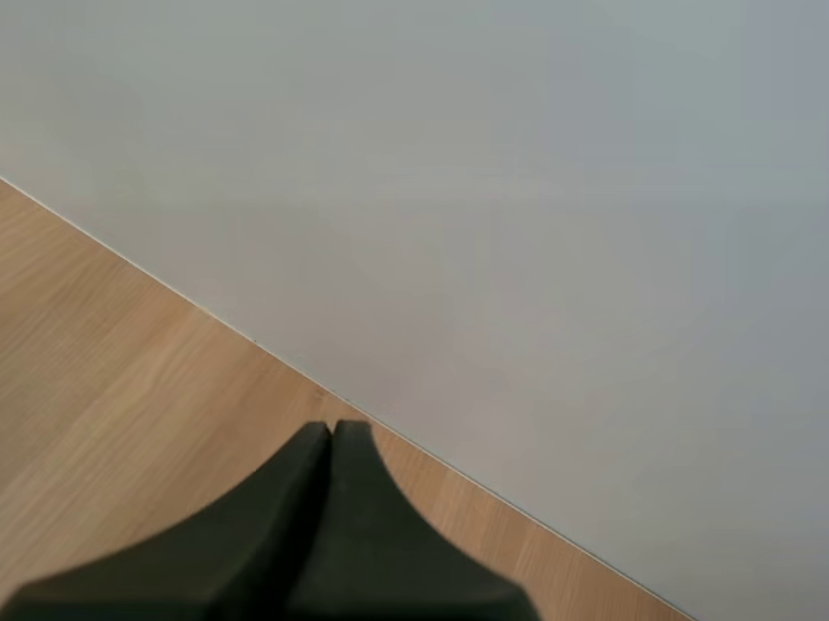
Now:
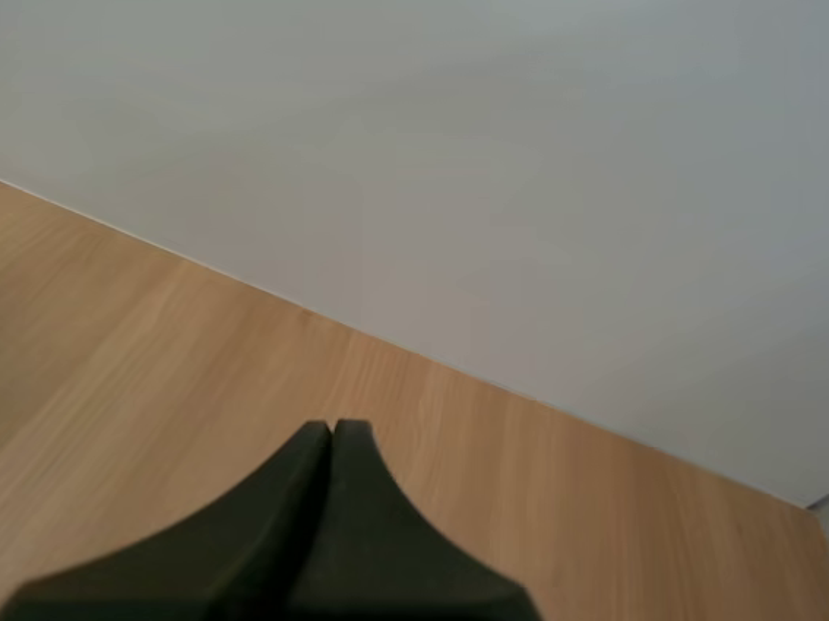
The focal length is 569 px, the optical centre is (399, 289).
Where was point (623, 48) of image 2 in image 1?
[763, 237]
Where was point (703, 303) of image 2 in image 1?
[786, 511]
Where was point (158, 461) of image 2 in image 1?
hidden
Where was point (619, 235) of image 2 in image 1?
[697, 421]
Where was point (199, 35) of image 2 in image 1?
[223, 97]
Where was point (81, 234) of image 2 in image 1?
[88, 263]
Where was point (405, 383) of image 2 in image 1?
[413, 494]
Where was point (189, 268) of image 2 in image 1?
[199, 317]
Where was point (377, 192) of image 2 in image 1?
[413, 303]
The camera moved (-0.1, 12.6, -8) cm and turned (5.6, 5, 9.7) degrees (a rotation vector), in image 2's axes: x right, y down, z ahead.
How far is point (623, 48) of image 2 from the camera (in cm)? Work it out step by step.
In image 1: (763, 237)
Lens distortion: small
Corrected for the turn = (763, 237) rotated by (-5.6, -5, -9.7) degrees = (686, 241)
Disparity in y = 241 - 48 = 193 px
Pixels from centre = 241 - 289 = -48 px
Depth = (focal length × move down - pixels from centre × move ahead) / disparity = (569 × 12.6 - (-48) × (-8)) / 193 = (7169.4 - 384) / 193 = 6785.4 / 193 = 35.2 cm
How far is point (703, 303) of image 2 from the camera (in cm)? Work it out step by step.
In image 1: (786, 511)
Lens distortion: small
Corrected for the turn = (786, 511) rotated by (-5.6, -5, -9.7) degrees = (765, 498)
Disparity in y = 498 - 303 = 195 px
Pixels from centre = 498 - 289 = 209 px
Depth = (focal length × move down - pixels from centre × move ahead) / disparity = (569 × 12.6 - 209 × (-8)) / 195 = (7169.4 - (-1672)) / 195 = 8841.4 / 195 = 45.3 cm
